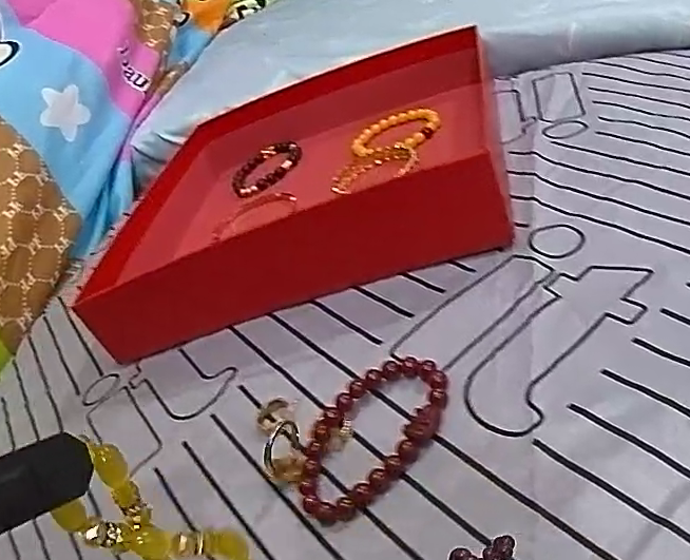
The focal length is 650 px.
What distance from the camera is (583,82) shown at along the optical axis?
42.0cm

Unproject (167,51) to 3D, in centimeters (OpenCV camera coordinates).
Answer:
(-24.0, -30.7, 80.7)

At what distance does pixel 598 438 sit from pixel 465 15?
0.45 metres

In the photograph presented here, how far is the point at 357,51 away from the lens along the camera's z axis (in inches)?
22.05

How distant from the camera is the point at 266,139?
0.54 meters

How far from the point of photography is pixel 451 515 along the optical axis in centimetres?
20.1

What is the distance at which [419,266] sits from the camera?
1.026 feet

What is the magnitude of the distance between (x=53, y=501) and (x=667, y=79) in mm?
414

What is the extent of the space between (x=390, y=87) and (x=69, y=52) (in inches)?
14.68

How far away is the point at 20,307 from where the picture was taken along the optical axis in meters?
0.51

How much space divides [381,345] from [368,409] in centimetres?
3.5

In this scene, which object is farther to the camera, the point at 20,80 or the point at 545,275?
the point at 20,80

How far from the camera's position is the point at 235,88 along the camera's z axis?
62.4cm

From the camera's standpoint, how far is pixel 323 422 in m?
0.26

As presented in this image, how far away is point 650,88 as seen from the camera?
38.4 centimetres

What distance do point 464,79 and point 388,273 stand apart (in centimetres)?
23.9

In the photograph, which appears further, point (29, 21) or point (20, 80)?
point (29, 21)

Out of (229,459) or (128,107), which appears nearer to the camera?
(229,459)

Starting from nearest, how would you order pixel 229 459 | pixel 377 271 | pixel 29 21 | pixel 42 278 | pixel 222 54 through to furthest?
pixel 229 459 < pixel 377 271 < pixel 42 278 < pixel 29 21 < pixel 222 54

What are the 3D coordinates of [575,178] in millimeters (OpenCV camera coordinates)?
(117, -56, 326)

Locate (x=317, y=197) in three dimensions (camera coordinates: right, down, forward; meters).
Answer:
(-0.019, -0.055, 0.432)

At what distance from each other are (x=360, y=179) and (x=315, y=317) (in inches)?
5.39

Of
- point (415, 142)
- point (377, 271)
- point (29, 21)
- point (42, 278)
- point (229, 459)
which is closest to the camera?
point (229, 459)
